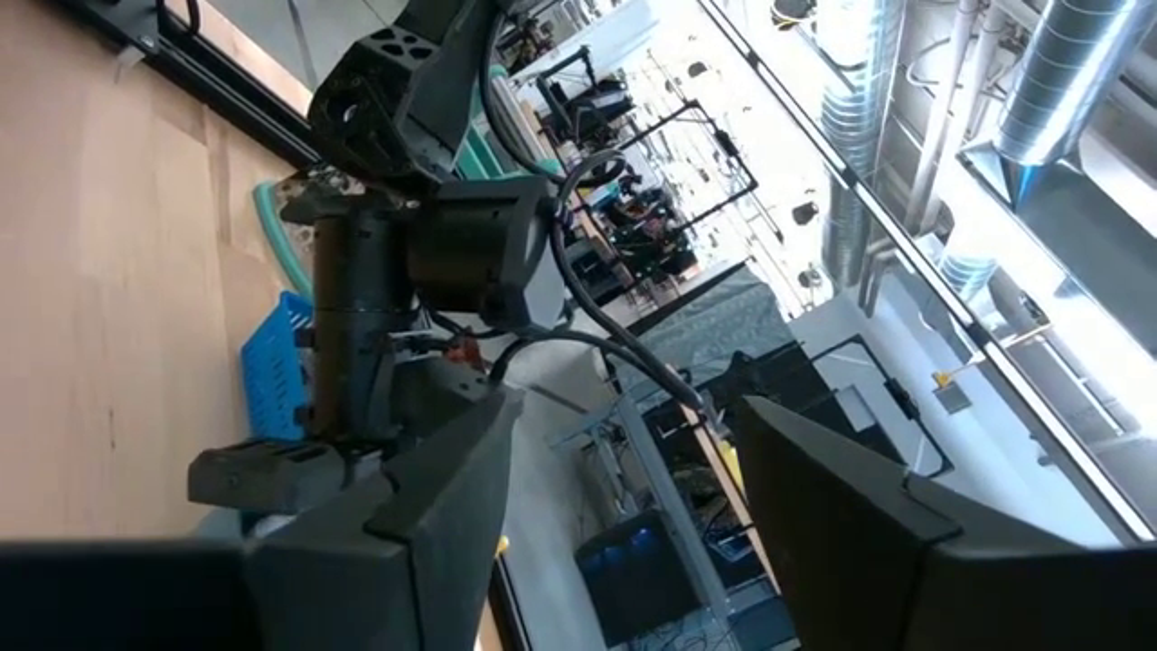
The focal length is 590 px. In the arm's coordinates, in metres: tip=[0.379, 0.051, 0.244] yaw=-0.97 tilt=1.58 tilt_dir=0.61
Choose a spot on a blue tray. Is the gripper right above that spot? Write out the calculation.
Blue tray: pixel (277, 369)
Where the gripper would land: below the picture
Error right in the picture ~ -0.028 m
Error up in the picture ~ 0.246 m
Picture right, in the arm's axes = (cos(yaw), sin(yaw)) = (cos(-0.97), sin(-0.97)) = (0.565, -0.825)
Picture up, in the arm's axes = (-sin(yaw), cos(yaw)) = (0.825, 0.565)
Move = error right * picture right + error up * picture up = -0.028 * (0.565, -0.825) + 0.246 * (0.825, 0.565) = (0.187, 0.162) m
Goal = tip + move = (0.379, 0.051) + (0.187, 0.162) = (0.566, 0.213) m
Distance to move = sqrt(0.187**2 + 0.162**2) = 0.247 m
Lined up (within 0.02 m)? 0.247 >= 0.02, so no
